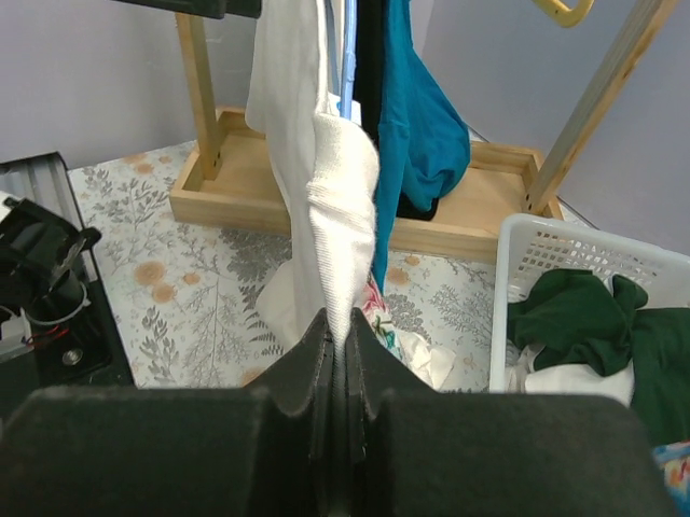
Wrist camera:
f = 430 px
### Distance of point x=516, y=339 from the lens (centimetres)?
Roughly 49.3cm from the viewpoint.

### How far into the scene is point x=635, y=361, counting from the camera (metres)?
Looks like 0.385m.

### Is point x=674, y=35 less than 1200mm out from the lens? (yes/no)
yes

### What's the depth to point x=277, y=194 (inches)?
It's about 26.2in away.

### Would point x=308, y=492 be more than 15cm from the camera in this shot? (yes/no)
no

